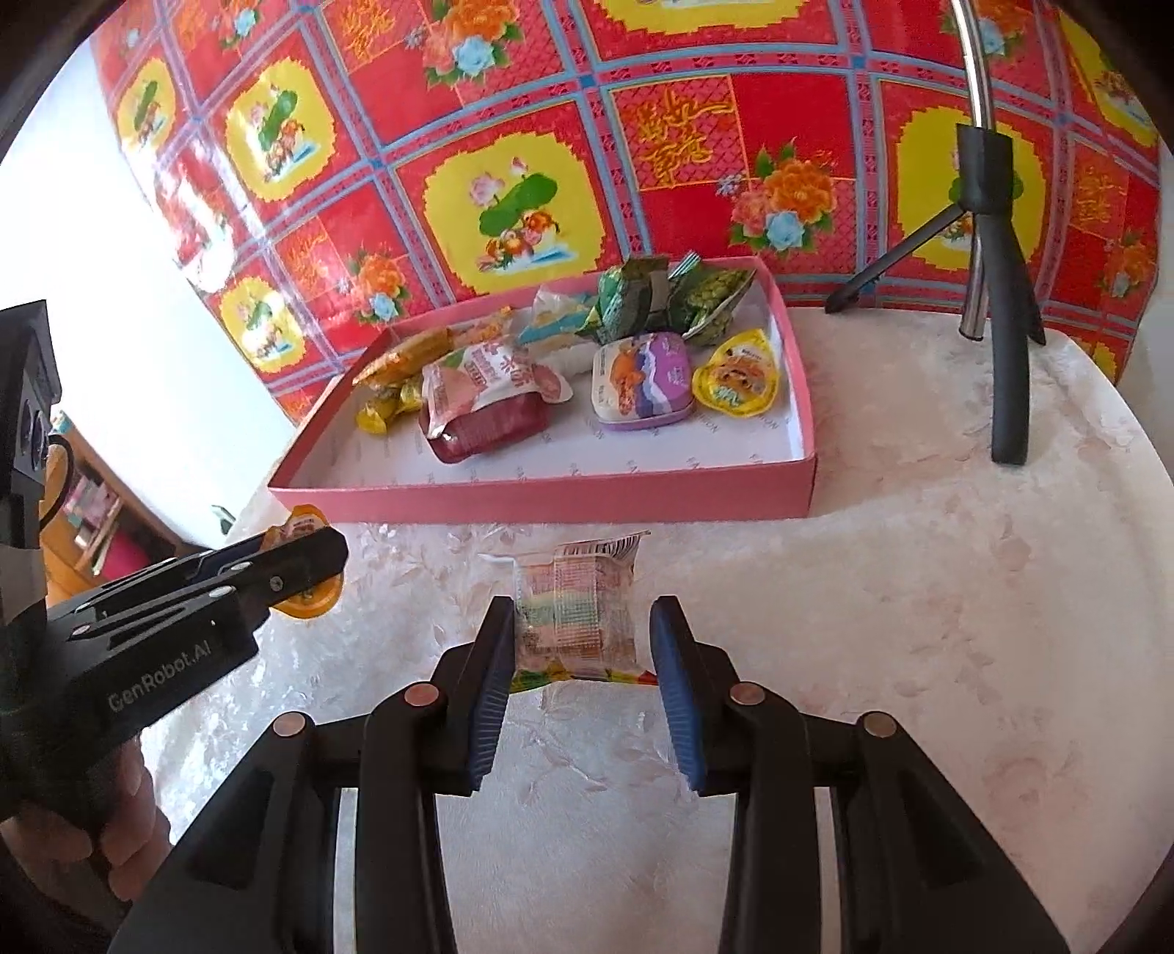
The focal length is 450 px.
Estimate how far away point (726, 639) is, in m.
0.134
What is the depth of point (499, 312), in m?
0.293
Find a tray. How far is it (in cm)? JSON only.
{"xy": [542, 502], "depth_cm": 16.9}
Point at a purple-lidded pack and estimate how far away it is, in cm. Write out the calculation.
Location: (643, 378)
Edge pixels: (591, 388), (691, 373)
Size in the image = √((691 − 591)² + (388 − 373)²) = 101 px
Actual size ≈ 4.7 cm
Distance from the camera = focal length × actual size ÷ size in the image = 450 × 4.7 ÷ 101 = 20.9 cm
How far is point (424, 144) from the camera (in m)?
0.204
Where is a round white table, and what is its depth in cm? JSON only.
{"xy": [918, 588], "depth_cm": 12.2}
